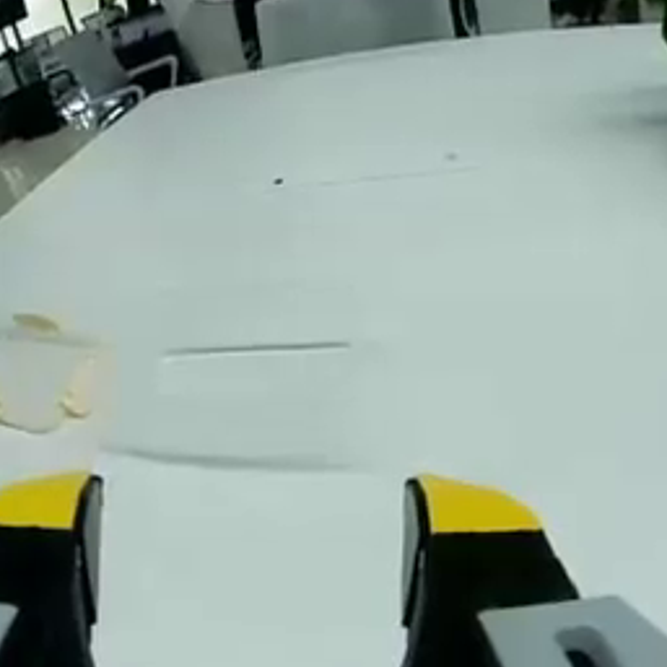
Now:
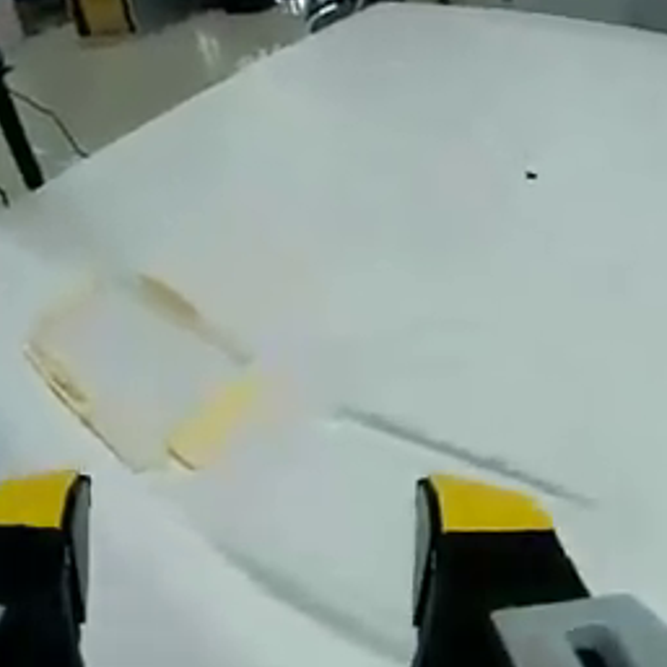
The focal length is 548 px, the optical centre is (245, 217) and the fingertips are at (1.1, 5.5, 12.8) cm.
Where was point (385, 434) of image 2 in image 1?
[210, 354]
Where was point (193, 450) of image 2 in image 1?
[82, 405]
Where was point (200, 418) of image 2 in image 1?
[81, 387]
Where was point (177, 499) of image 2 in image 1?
[81, 437]
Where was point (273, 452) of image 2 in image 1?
[138, 388]
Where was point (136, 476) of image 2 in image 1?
[46, 436]
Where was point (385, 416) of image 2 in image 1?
[209, 344]
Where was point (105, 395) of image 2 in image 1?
[9, 398]
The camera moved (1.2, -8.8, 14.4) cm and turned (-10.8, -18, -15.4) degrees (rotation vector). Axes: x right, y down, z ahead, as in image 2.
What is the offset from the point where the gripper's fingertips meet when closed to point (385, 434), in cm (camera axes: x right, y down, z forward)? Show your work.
Match in image 1: (210, 354)
Lens distortion: too large to triangulate
Estimated depth ≈ 28.0 cm
Right of the camera ≈ 7.8 cm
Down from the camera ≈ 12.0 cm
Offset = (right, down, depth) - fingertips = (7.8, 12.0, 28.0) - (1.1, 5.5, 12.8) = (6.7, 6.5, 15.2) cm
Between the fingers? no
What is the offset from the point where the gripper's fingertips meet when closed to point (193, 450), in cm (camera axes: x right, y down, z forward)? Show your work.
Match in image 1: (82, 405)
Lens distortion: large, but it has little effect on this depth
Corrected for the turn = (82, 405) rotated by (10.8, 18, 15.4) degrees = (233, 266)
Disparity in y = 266 - 450 = -184 px
Pixels from centre = 266 - 217 = 49 px
Depth = (focal length × move down - pixels from centre × move ahead) / disparity = (548 × (-8.8) - 49 × 14.4) / (-184) = (-4822.4 - 705.6) / (-184) = -5528 / (-184) = 30.0 cm
Right of the camera ≈ -3.0 cm
Down from the camera ≈ 13.7 cm
Offset = (right, down, depth) - fingertips = (-3.0, 13.7, 30.0) - (1.1, 5.5, 12.8) = (-4.1, 8.2, 17.2) cm
Between the fingers? no
